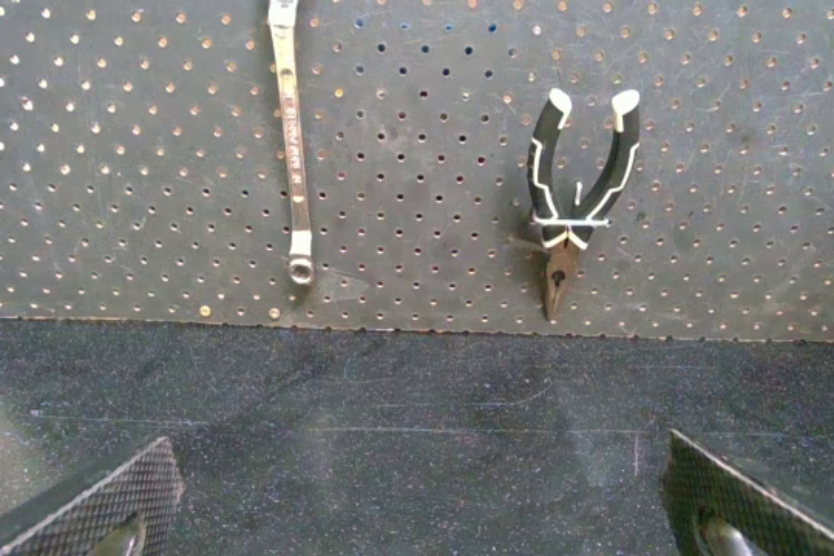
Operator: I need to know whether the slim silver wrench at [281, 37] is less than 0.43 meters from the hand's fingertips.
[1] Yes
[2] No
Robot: [1] Yes
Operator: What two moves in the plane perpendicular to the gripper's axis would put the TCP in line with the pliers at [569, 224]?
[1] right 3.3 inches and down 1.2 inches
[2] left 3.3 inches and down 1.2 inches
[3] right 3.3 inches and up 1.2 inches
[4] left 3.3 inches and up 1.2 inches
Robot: [1] right 3.3 inches and down 1.2 inches
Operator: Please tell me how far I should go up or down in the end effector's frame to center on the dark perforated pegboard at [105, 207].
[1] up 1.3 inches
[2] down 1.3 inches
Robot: [2] down 1.3 inches
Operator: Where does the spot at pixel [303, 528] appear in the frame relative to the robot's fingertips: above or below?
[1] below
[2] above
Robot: [1] below
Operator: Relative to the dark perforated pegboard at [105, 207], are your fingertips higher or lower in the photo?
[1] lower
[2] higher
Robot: [1] lower
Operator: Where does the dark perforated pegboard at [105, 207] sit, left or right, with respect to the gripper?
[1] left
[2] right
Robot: [1] left
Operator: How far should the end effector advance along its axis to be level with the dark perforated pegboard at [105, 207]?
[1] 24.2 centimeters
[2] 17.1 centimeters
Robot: [1] 24.2 centimeters
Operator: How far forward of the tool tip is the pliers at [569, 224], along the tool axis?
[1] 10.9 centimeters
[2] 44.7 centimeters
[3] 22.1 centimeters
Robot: [3] 22.1 centimeters
